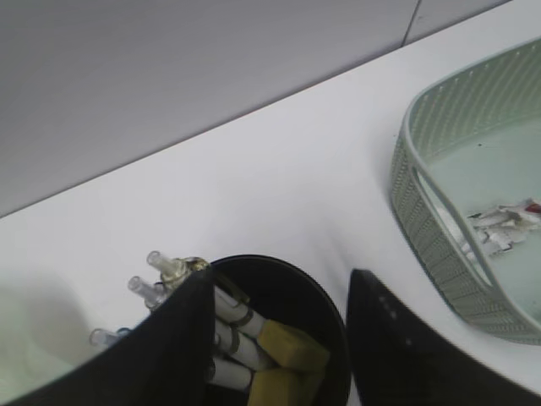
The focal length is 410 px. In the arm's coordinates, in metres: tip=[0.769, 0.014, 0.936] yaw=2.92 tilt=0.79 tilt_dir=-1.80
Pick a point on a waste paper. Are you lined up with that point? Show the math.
Waste paper: pixel (503, 229)
Spot straight below the gripper: (274, 324)
Gap right in the image ~ 0.154 m
Gap up in the image ~ 0.070 m
Image right, in the arm's axes = (cos(yaw), sin(yaw)) = (cos(2.92), sin(2.92)) = (-0.976, 0.220)
Image up, in the arm's axes = (-sin(yaw), cos(yaw)) = (-0.220, -0.976)
Move = gap right * image right + gap up * image up = 0.154 * (-0.976, 0.220) + 0.070 * (-0.220, -0.976) = (-0.166, -0.034) m
Target = tip + move = (0.769, 0.014) + (-0.166, -0.034) = (0.603, -0.020) m
Length of the move = sqrt((-0.166)**2 + (-0.034)**2) = 0.169 m
Lined up (within 0.02 m)? 0.169 >= 0.02, so no
